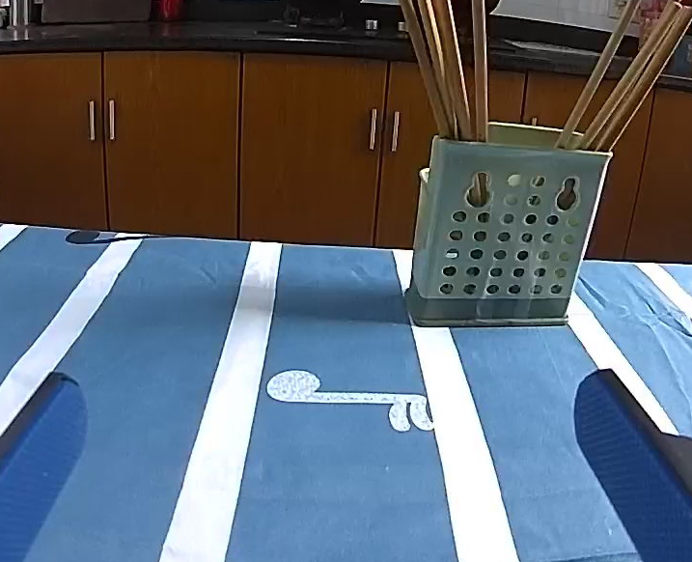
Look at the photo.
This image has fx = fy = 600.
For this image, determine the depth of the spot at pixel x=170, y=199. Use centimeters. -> 160.8 centimeters
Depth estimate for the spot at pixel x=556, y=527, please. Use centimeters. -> 27.1 centimeters
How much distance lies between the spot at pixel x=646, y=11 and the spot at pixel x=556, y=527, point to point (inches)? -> 88.1 inches
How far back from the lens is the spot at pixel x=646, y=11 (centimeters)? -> 188.9 centimeters
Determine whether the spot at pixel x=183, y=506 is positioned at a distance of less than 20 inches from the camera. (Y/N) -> Y
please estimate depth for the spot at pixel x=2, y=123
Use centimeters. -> 147.9 centimeters
